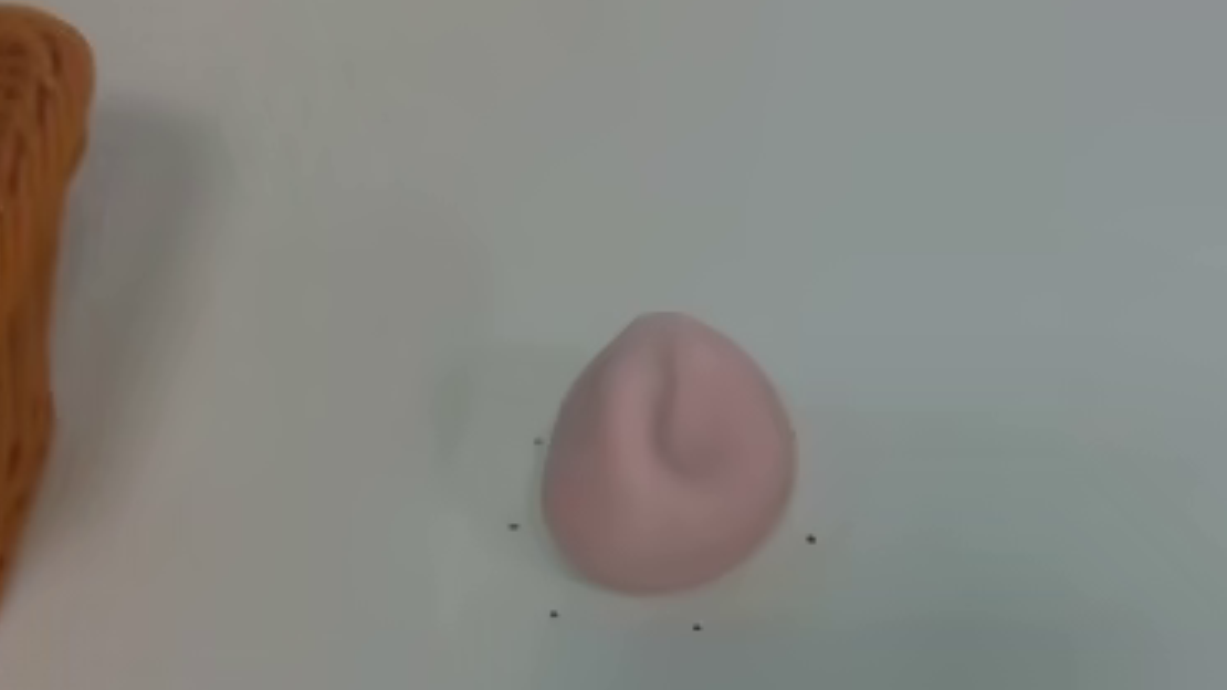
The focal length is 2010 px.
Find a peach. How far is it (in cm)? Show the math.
Pixel: (668, 452)
Edges: (567, 563), (761, 369)
Size in pixels = sqrt((761 - 567)^2 + (563 - 369)^2) = 274 px
Physical size: about 6.7 cm
Distance = focal length * physical size / size in pixels = 2010 * 6.7 / 274 = 49.1 cm
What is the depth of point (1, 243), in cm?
45.5
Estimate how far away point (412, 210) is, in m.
0.59
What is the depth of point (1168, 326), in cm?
55.6
